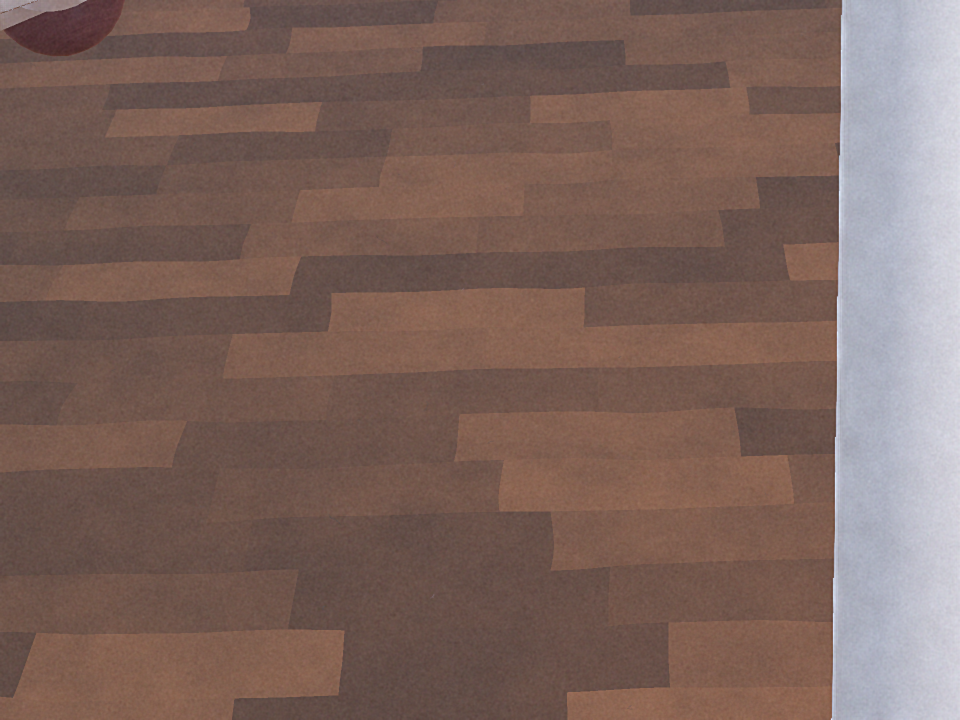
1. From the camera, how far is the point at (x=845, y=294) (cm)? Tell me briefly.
Looks like 62.6 cm.
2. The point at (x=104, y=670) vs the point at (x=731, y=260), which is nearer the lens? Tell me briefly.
The point at (x=104, y=670) is nearer the lens.
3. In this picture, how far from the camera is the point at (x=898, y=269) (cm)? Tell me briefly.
About 59.5 cm from the camera.
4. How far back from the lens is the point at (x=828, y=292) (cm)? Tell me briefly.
Roughly 144.2 cm from the viewpoint.
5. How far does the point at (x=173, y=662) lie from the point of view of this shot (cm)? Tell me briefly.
Close to 114.6 cm.
